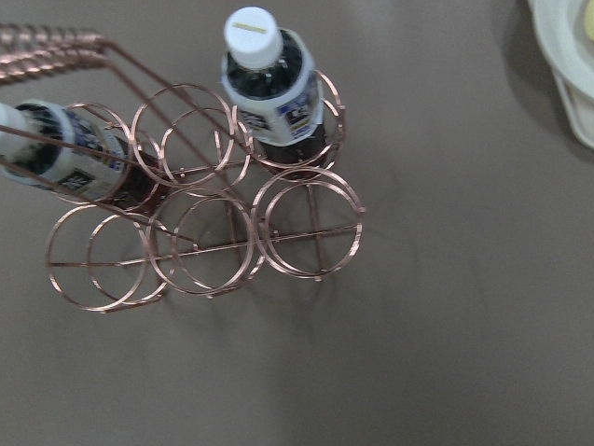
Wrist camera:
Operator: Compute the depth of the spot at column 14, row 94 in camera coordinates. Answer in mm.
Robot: 506
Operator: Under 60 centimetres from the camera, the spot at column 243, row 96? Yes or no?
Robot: Yes.
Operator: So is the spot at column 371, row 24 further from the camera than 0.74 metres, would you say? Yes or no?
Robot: No.
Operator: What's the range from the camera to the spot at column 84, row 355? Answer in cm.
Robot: 46.0
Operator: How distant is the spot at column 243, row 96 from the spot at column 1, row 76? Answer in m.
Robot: 0.141
